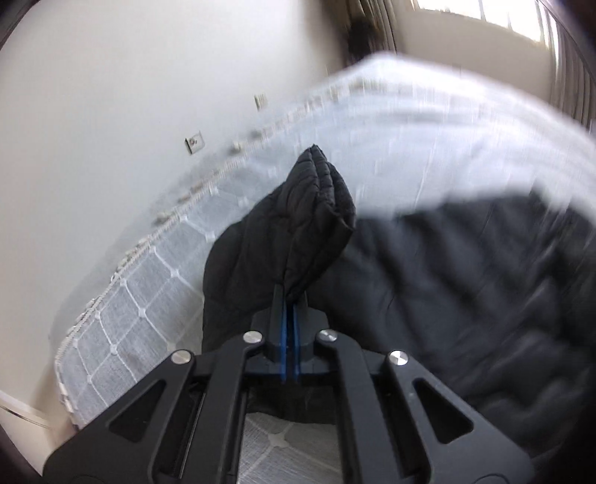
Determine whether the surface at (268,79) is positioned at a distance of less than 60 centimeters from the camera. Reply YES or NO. NO
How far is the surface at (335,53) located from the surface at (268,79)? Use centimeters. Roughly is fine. approx. 86 centimeters
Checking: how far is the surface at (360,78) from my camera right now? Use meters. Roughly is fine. approx. 0.68 meters
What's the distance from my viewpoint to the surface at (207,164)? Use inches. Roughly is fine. approx. 18 inches
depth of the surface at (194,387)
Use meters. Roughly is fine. approx. 0.06 meters
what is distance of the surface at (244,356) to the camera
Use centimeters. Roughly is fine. approx. 7 centimeters
